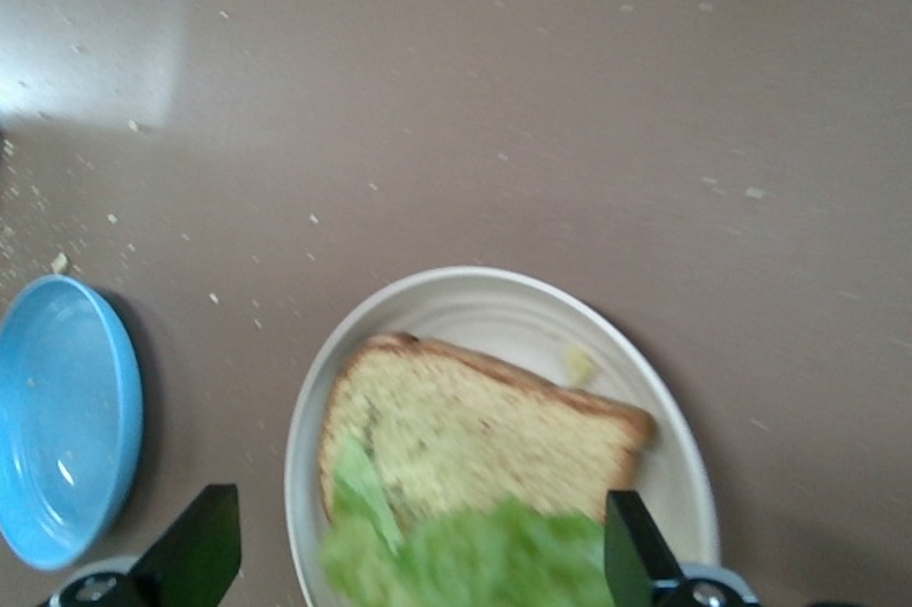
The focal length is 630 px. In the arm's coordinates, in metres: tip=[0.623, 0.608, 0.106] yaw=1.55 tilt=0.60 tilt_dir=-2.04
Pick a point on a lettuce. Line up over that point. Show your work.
Lettuce: at (506, 583)
Spot straight below the gripper: (560, 456)
Error right in the image: about -0.020 m
Error up in the image: about -0.046 m
Image right, in the arm's axes = (cos(yaw), sin(yaw)) = (cos(1.55), sin(1.55)) = (0.021, 1.000)
Image up, in the arm's axes = (-sin(yaw), cos(yaw)) = (-1.000, 0.021)
Move = error right * image right + error up * image up = -0.020 * (0.021, 1.000) + (-0.046) * (-1.000, 0.021) = (0.046, -0.021) m
New position = tip + move = (0.623, 0.608) + (0.046, -0.021) = (0.669, 0.587) m
Length of the move = sqrt(0.046^2 + (-0.021)^2) = 0.051 m
Lined up already (within 0.02 m)? 0.051 >= 0.02, so no
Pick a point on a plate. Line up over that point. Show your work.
Plate: at (62, 406)
Spot straight below the gripper: (560, 456)
Error right in the image: about -0.408 m
Error up in the image: about 0.006 m
Image right, in the arm's axes = (cos(yaw), sin(yaw)) = (cos(1.55), sin(1.55)) = (0.021, 1.000)
Image up, in the arm's axes = (-sin(yaw), cos(yaw)) = (-1.000, 0.021)
Move = error right * image right + error up * image up = -0.408 * (0.021, 1.000) + 0.006 * (-1.000, 0.021) = (-0.015, -0.408) m
New position = tip + move = (0.623, 0.608) + (-0.015, -0.408) = (0.608, 0.200) m
Length of the move = sqrt((-0.015)^2 + (-0.408)^2) = 0.408 m
Lined up already (within 0.02 m)? 0.408 >= 0.02, so no
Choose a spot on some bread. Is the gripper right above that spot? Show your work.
Bread: at (459, 430)
Spot straight below the gripper: (560, 456)
Error right in the image: about -0.045 m
Error up in the image: about 0.008 m
Image right, in the arm's axes = (cos(yaw), sin(yaw)) = (cos(1.55), sin(1.55)) = (0.021, 1.000)
Image up, in the arm's axes = (-sin(yaw), cos(yaw)) = (-1.000, 0.021)
Move = error right * image right + error up * image up = -0.045 * (0.021, 1.000) + 0.008 * (-1.000, 0.021) = (-0.009, -0.045) m
New position = tip + move = (0.623, 0.608) + (-0.009, -0.045) = (0.614, 0.563) m
Length of the move = sqrt((-0.009)^2 + (-0.045)^2) = 0.046 m
Lined up (within 0.02 m)? 0.046 >= 0.02, so no
